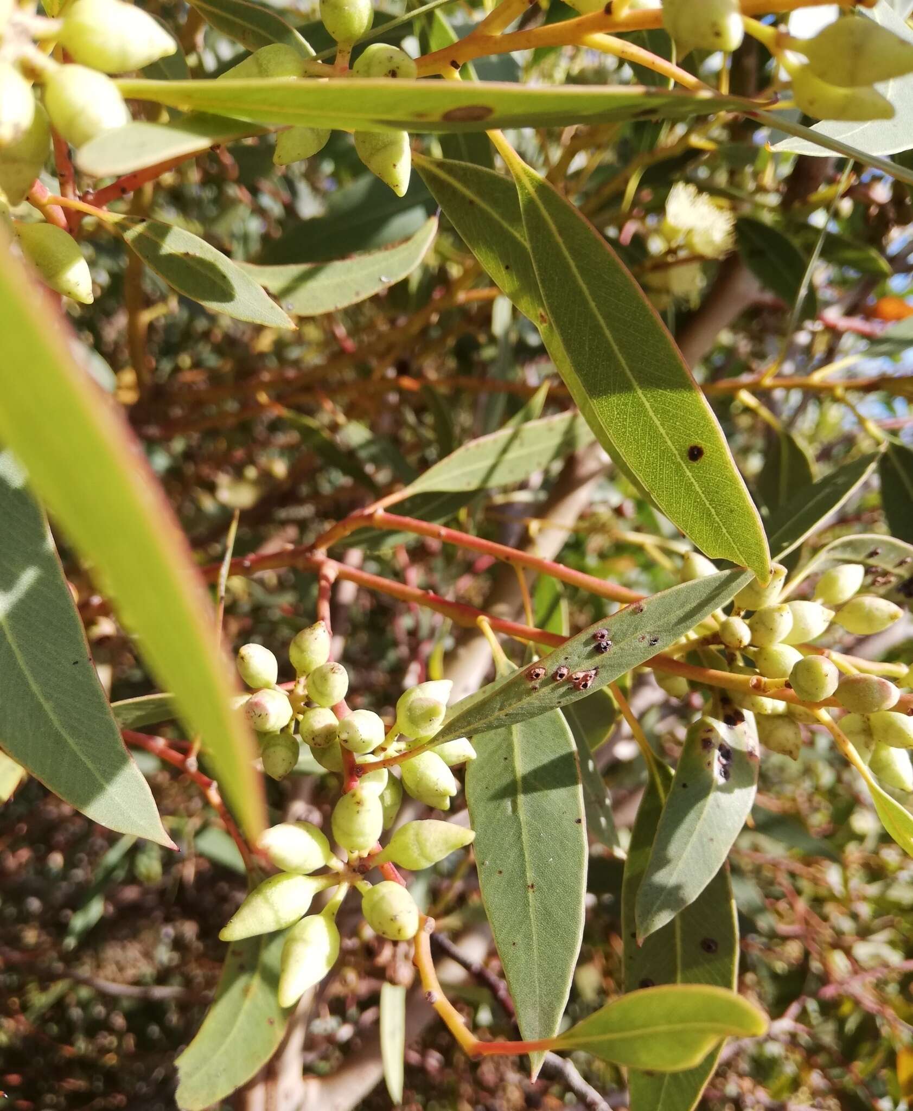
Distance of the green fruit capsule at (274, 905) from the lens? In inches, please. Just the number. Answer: 6.8
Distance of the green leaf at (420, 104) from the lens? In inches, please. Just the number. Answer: 5.3
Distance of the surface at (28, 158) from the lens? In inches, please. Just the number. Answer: 5.5
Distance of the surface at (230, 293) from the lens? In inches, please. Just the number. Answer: 7.3
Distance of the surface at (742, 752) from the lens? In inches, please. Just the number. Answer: 8.0
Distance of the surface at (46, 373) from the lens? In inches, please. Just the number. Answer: 3.5
